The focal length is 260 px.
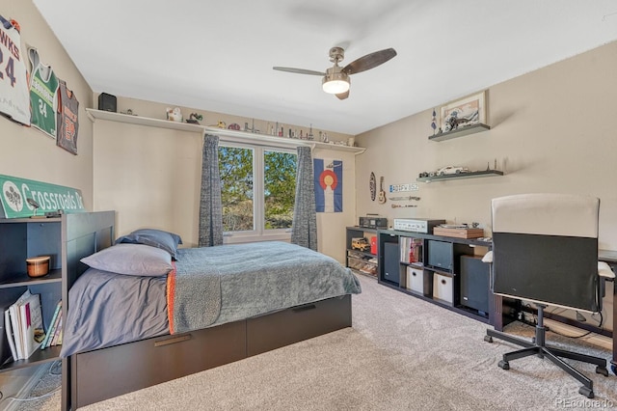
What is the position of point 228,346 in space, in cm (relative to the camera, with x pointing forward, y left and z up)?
(190, 59, -105)

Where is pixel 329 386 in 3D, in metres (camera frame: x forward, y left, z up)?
(1.65, -0.13, -1.17)

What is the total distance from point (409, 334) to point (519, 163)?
2104mm

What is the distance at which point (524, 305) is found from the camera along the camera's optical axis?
8.48 ft

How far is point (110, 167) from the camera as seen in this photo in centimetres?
306

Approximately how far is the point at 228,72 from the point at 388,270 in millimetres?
3214

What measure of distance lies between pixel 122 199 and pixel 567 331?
190 inches

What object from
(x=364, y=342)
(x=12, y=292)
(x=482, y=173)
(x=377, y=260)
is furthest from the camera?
(x=377, y=260)

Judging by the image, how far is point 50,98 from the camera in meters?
1.93

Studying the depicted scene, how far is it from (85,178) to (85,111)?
0.72 m

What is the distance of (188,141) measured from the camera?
11.5 feet

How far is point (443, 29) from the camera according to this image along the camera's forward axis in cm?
195

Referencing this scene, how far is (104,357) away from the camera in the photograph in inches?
61.2

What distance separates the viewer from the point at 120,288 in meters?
1.56

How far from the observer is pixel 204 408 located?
4.87 feet

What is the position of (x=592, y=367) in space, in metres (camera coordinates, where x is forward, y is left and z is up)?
(1.83, -2.03, -1.15)

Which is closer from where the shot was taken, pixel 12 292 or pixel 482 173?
pixel 12 292

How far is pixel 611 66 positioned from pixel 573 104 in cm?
33

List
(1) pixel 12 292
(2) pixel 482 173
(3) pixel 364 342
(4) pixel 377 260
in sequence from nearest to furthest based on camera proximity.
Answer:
(1) pixel 12 292 → (3) pixel 364 342 → (2) pixel 482 173 → (4) pixel 377 260

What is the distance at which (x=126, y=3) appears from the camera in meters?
1.70

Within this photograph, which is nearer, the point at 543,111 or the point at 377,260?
the point at 543,111

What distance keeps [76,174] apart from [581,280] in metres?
4.11

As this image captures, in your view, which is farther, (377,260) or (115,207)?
(377,260)
